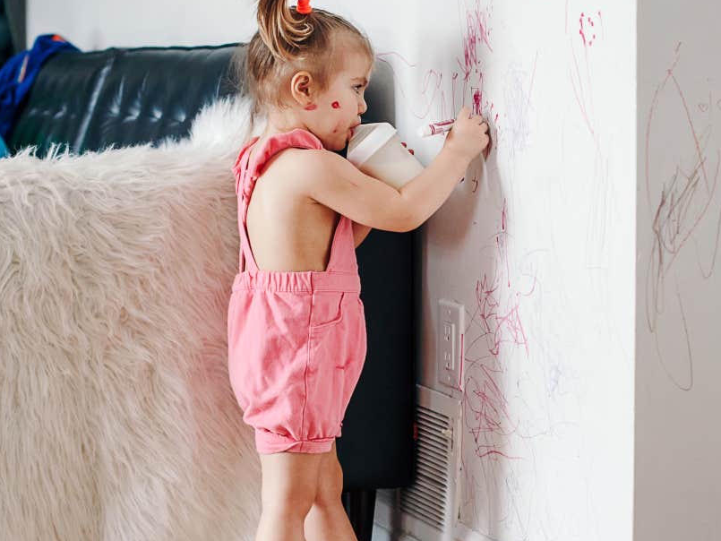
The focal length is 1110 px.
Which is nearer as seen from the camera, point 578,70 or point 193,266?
point 578,70

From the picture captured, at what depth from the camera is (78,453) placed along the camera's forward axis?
1.44m

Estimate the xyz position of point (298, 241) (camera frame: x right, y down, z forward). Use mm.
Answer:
(-78, -37, 1397)

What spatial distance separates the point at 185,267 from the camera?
148 centimetres

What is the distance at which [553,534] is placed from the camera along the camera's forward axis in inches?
53.0

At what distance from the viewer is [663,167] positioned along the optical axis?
1.18 meters

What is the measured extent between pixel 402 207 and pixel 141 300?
1.19ft

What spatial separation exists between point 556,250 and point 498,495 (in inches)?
14.3

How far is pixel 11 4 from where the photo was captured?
4396 mm

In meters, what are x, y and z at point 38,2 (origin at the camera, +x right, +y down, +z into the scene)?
(-1.20, -1.00, 4.16)

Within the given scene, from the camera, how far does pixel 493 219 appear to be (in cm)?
145

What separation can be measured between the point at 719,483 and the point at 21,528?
2.82 feet

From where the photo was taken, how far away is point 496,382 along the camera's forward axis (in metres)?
1.46

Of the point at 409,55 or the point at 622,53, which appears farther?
the point at 409,55

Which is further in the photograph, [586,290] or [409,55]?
[409,55]

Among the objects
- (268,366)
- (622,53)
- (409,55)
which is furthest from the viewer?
(409,55)

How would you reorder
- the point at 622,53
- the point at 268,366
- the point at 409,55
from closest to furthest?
the point at 622,53, the point at 268,366, the point at 409,55

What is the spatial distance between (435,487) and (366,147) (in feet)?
1.70

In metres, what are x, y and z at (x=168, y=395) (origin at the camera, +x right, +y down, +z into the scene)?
(-0.25, 0.17, 1.47)

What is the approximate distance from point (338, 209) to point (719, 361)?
494mm

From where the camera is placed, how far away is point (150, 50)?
235 centimetres

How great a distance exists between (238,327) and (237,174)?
0.70ft

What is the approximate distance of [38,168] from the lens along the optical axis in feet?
4.76
